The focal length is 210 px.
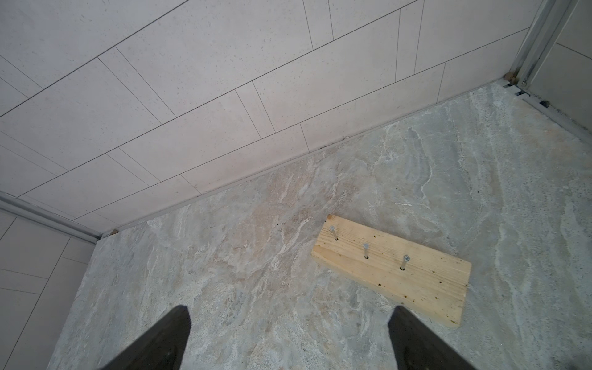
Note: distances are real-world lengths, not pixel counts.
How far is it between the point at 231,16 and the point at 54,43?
271 millimetres

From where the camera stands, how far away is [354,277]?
32.7cm

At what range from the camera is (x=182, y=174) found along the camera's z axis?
54.8 centimetres

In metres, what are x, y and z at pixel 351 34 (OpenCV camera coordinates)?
(0.112, -0.263, 0.362)

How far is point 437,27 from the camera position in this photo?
1.213 feet

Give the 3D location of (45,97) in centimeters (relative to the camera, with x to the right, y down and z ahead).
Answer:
(-43.1, -16.6, 37.0)

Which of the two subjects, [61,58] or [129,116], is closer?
[61,58]

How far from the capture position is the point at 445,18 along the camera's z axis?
36.0cm

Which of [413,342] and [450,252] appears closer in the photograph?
[413,342]

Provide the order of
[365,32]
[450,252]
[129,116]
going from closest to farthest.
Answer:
[450,252], [365,32], [129,116]

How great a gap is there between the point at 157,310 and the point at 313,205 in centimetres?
39.2

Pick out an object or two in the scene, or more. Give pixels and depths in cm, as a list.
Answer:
- pale wooden board [393, 265]: 30.8 cm

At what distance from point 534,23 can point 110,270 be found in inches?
41.67

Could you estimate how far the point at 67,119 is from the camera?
0.405 meters

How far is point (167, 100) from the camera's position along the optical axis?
40.4 cm

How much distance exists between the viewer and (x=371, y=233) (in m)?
0.341

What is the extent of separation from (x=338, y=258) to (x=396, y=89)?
1.190ft

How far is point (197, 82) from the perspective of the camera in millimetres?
387
